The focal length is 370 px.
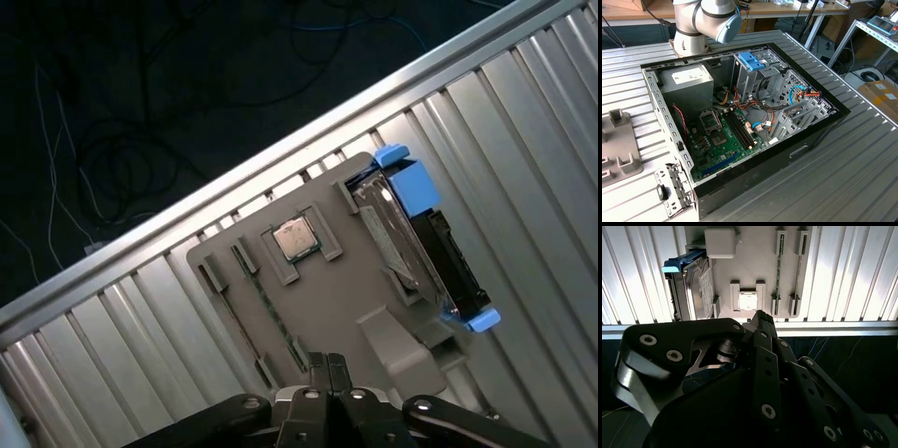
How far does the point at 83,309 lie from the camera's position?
0.371m

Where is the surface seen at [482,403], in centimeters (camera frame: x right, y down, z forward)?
(18.5, 17.6, 36.7)

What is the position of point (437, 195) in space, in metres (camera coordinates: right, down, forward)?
(0.077, -0.018, 0.206)

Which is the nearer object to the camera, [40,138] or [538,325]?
[538,325]

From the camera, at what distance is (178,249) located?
14.56 inches

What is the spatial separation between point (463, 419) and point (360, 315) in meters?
0.258

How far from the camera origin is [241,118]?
1.159 metres

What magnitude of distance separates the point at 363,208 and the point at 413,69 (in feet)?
0.529

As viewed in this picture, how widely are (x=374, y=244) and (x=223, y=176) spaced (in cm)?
16.3

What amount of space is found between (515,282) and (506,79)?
0.200 metres

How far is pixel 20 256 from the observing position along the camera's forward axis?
1.212 metres

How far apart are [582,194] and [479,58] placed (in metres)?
0.168

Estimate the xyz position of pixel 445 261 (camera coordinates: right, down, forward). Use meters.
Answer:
(0.084, 0.019, 0.211)

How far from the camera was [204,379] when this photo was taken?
1.213 feet

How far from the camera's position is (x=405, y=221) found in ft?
0.701

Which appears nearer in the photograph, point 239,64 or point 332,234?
point 332,234

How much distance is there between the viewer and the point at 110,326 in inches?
14.59

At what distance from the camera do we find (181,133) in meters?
1.165

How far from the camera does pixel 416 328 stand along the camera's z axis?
35.8 centimetres

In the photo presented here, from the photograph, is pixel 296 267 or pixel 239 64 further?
pixel 239 64

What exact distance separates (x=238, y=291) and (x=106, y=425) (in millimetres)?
194
